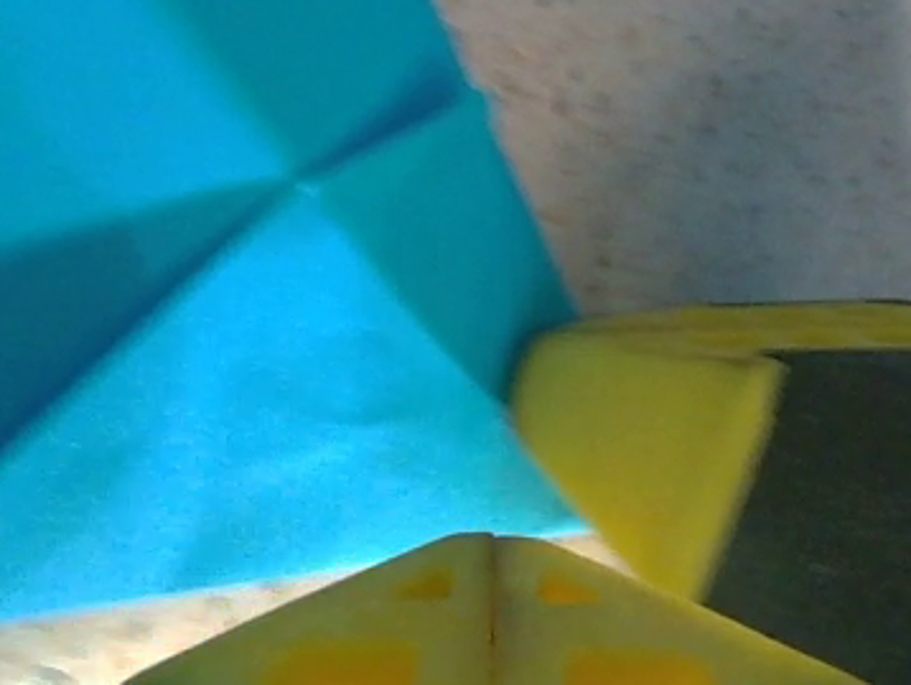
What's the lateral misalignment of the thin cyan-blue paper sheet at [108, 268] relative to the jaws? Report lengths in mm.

40 to the left

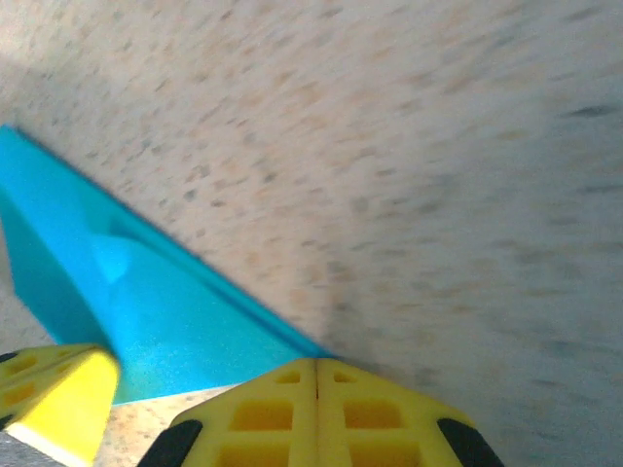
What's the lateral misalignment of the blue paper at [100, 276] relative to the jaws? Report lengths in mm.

87 to the left

